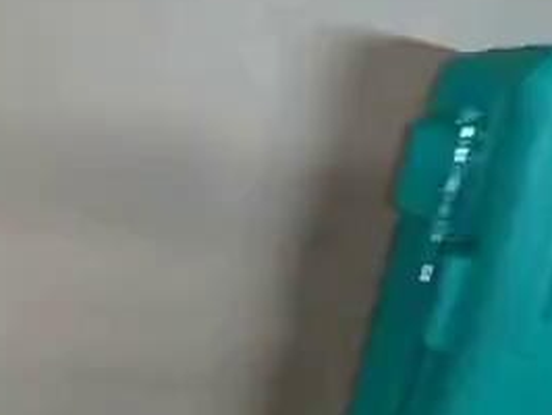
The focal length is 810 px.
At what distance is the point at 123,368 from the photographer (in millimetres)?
312

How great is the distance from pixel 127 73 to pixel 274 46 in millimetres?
60

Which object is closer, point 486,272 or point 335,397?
point 486,272

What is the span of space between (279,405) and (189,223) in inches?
3.75

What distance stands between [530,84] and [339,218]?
3.61 inches

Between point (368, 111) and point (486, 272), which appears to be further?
point (368, 111)

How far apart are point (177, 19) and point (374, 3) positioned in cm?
8.4

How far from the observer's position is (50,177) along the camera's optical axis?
0.284 m

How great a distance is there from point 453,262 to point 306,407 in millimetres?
99

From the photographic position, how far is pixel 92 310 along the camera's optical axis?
0.987ft

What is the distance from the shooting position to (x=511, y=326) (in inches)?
11.83

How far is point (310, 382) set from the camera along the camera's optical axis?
0.355m

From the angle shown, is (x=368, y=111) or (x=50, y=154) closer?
(x=50, y=154)

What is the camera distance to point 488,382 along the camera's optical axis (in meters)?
0.303

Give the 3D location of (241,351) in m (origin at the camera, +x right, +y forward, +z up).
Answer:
(-0.015, 0.336, -0.061)

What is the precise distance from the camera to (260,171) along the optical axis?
323 millimetres

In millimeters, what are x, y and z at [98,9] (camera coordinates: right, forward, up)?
(-62, 282, 69)

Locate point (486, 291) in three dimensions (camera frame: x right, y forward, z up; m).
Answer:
(0.075, 0.300, -0.031)

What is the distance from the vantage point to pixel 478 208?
1.000 feet

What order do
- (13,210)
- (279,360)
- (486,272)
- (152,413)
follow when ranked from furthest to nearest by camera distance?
(279,360), (152,413), (486,272), (13,210)

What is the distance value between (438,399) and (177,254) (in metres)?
0.114

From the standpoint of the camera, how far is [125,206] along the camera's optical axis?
0.299m

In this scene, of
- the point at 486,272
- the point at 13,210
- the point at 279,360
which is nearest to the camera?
the point at 13,210
